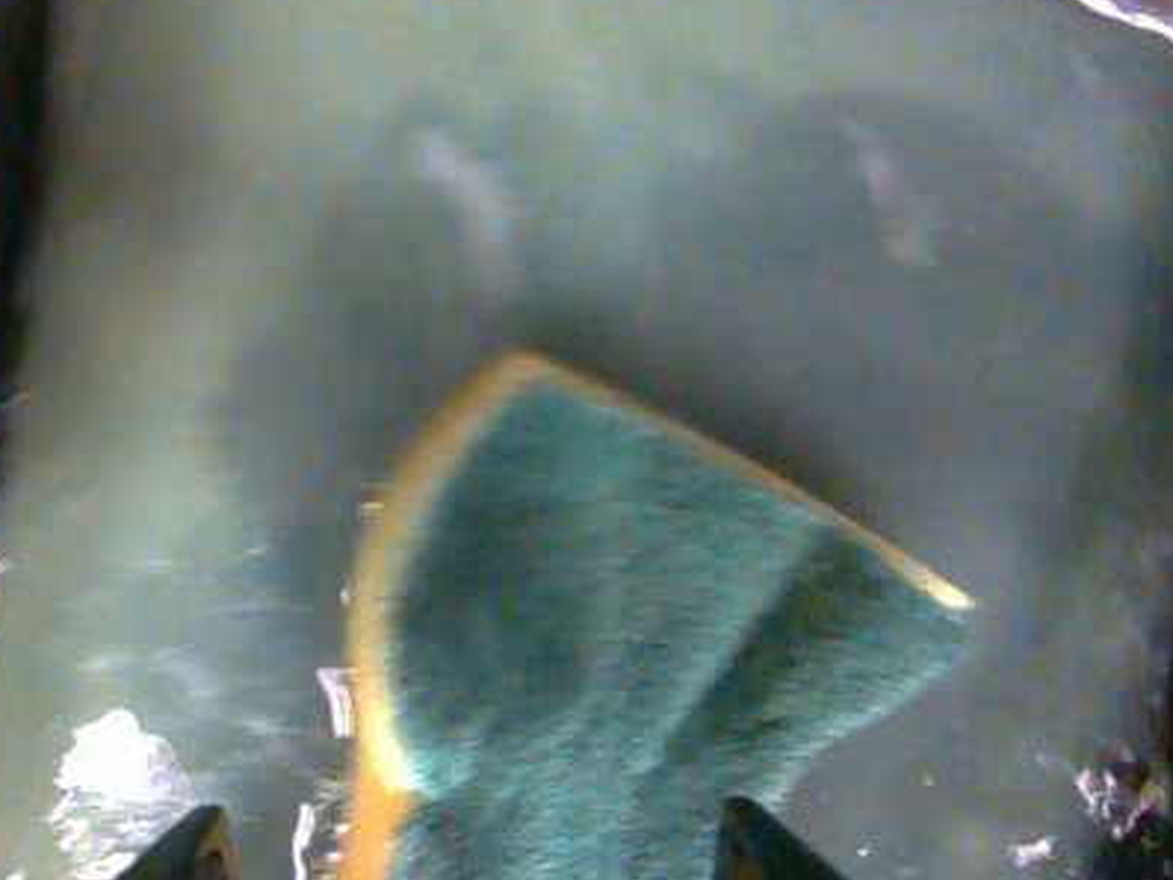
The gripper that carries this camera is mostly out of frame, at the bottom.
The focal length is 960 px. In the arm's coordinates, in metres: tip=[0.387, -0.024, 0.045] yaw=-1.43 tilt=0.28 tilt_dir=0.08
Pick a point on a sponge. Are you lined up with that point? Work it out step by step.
Sponge: at (627, 692)
Where the gripper would land: (468, 690)
Offset right in the picture ~ 0.024 m
Offset up in the picture ~ 0.000 m
Picture right, in the arm's axes = (cos(yaw), sin(yaw)) = (cos(-1.43), sin(-1.43)) = (0.140, -0.990)
Picture up, in the arm's axes = (-sin(yaw), cos(yaw)) = (0.990, 0.140)
Move = offset right * picture right + offset up * picture up = 0.024 * (0.140, -0.990) + 0.000 * (0.990, 0.140) = (0.003, -0.024) m
Target = tip + move = (0.387, -0.024) + (0.003, -0.024) = (0.390, -0.048) m
Distance to move = sqrt(0.003**2 + (-0.024)**2) = 0.024 m
Lined up (within 0.02 m)? 0.024 >= 0.02, so no
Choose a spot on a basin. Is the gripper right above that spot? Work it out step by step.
Basin: at (716, 222)
Where the gripper would land: (468, 690)
Offset right in the picture ~ 0.035 m
Offset up in the picture ~ 0.067 m
Picture right, in the arm's axes = (cos(yaw), sin(yaw)) = (cos(-1.43), sin(-1.43)) = (0.140, -0.990)
Picture up, in the arm's axes = (-sin(yaw), cos(yaw)) = (0.990, 0.140)
Move = offset right * picture right + offset up * picture up = 0.035 * (0.140, -0.990) + 0.067 * (0.990, 0.140) = (0.071, -0.025) m
Target = tip + move = (0.387, -0.024) + (0.071, -0.025) = (0.458, -0.049) m
Distance to move = sqrt(0.071**2 + (-0.025)**2) = 0.075 m
Lined up (within 0.02 m)? 0.075 >= 0.02, so no
